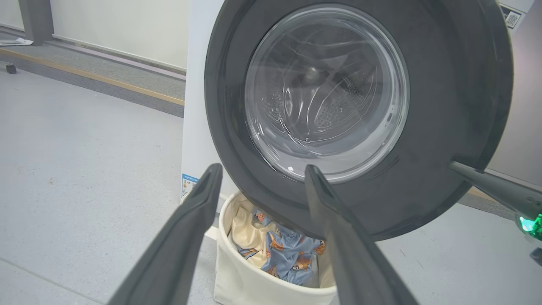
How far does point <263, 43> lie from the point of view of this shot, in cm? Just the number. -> 42.9
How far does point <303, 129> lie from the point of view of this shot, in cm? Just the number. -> 52.9
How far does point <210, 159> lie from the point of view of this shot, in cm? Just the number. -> 59.7
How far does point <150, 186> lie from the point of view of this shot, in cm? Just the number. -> 78.2
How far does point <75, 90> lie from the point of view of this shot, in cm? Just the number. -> 133.2
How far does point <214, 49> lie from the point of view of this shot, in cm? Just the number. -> 42.2
